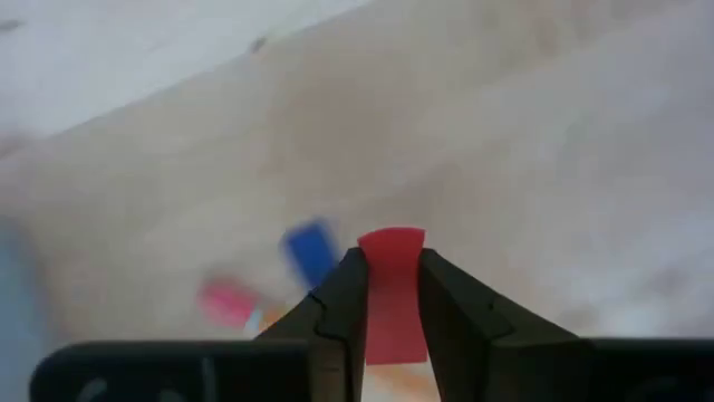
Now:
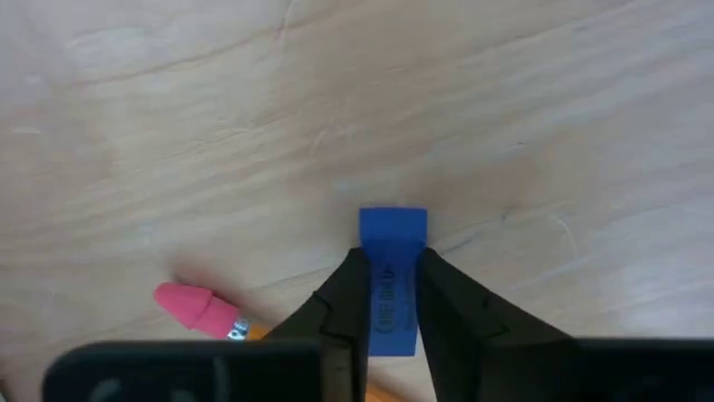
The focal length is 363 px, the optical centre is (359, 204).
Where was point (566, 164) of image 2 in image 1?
[452, 184]
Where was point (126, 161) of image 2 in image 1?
[182, 208]
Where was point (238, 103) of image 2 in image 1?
[252, 167]
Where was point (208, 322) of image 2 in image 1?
[237, 314]
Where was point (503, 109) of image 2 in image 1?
[409, 156]
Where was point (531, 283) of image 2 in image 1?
hidden
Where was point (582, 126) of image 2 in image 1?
[457, 161]
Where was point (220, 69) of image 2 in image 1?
[241, 149]
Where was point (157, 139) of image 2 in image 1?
[203, 192]
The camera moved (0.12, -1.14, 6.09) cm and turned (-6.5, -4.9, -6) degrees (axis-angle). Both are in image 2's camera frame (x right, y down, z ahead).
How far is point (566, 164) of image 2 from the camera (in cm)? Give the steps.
Match in image 1: (452, 184)
Lens distortion: small
Corrected for the turn = (452, 184) rotated by (6.5, 4.9, 6) degrees = (491, 153)
Disparity in x = 491 - 566 = -75 px
Pixels from centre = 491 - 359 = 132 px
Depth = (focal length · move right - pixels from centre · move ahead) / disparity = (363 · 0.12 - 132 · 6.09) / (-75) = (43.56 - 803.88) / (-75) = -760.32 / (-75) = 10.1 cm
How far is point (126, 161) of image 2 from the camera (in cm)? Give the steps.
Match in image 1: (182, 208)
Lens distortion: small
Corrected for the turn = (182, 208) rotated by (6.5, 4.9, 6) degrees = (220, 151)
Disparity in x = 220 - 126 = 94 px
Pixels from centre = 220 - 359 = -139 px
Depth = (focal length · move right - pixels from centre · move ahead) / disparity = (363 · 0.12 - (-139) · 6.09) / 94 = (43.56 - (-846.51)) / 94 = 890.07 / 94 = 9.5 cm
